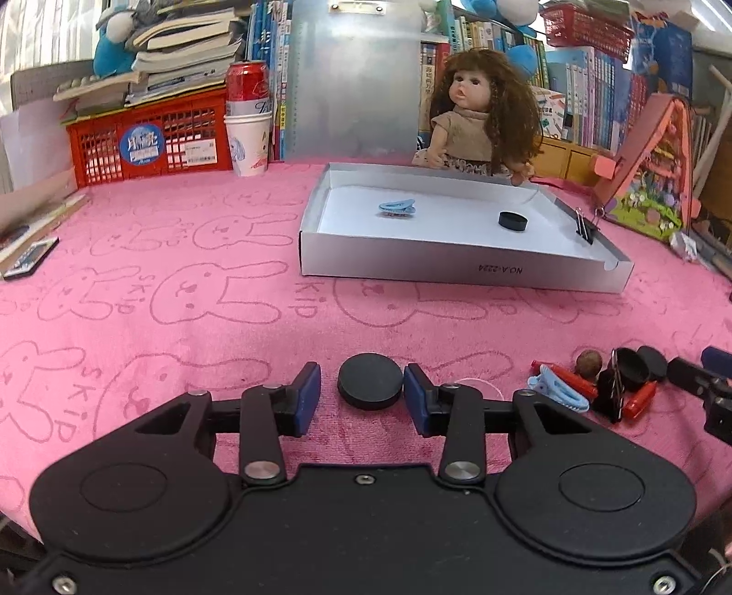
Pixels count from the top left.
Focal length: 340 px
Check: the pink rabbit-print cloth at (183, 275) nearer than 0.2 m to camera?
[A] Yes [B] No
B
Work out how far the black round cap at (369, 381) is from the camera's viewpoint.
[A] 0.446 m [B] 0.163 m [C] 0.738 m [D] 0.270 m
B
Which is at less depth: the point at (450, 350) or the point at (568, 294)?
[A] the point at (450, 350) [B] the point at (568, 294)
A
What's the depth to the point at (182, 25)?
[A] 0.157 m [B] 0.374 m [C] 0.242 m [D] 0.102 m
B
Q: distance between the black round cap at (369, 381) and the pink rabbit-print cloth at (183, 275)?
[A] 0.088 m [B] 0.182 m
B
Say the depth of the point at (609, 281).
[A] 0.255 m [B] 0.155 m
A
